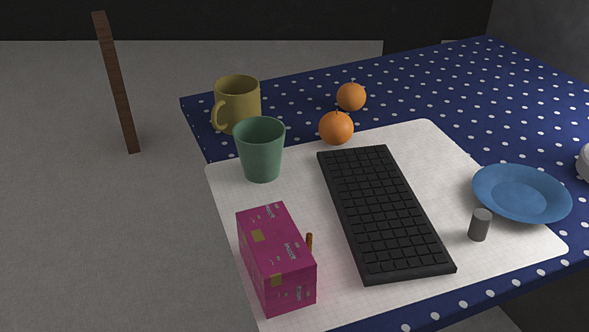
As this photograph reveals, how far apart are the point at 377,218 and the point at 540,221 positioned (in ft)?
0.786

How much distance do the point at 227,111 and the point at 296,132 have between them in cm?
14.1

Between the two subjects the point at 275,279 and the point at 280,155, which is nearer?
the point at 275,279

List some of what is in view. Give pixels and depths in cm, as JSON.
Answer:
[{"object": "cup", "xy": [259, 155], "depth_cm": 78.5}, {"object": "plate", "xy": [522, 193], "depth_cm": 79.7}, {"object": "box", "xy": [277, 259], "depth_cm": 59.4}, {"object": "cylinder", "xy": [479, 224], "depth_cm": 69.9}]

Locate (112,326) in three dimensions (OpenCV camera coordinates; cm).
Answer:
(-57.7, 50.6, 155.0)

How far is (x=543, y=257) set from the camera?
2.269ft

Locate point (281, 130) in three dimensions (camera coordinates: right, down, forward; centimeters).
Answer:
(-2.1, -6.0, 82.1)

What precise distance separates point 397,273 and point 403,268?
0.011 metres

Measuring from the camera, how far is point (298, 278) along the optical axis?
591mm

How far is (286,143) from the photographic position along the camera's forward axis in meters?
0.929

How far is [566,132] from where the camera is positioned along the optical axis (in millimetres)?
948

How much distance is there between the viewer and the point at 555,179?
0.801 m

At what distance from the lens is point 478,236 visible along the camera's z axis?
2.333ft

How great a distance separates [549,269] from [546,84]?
1.894ft

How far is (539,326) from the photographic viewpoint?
1440 mm

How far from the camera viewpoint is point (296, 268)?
1.909ft

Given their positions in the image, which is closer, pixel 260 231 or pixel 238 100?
pixel 260 231

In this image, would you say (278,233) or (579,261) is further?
(579,261)
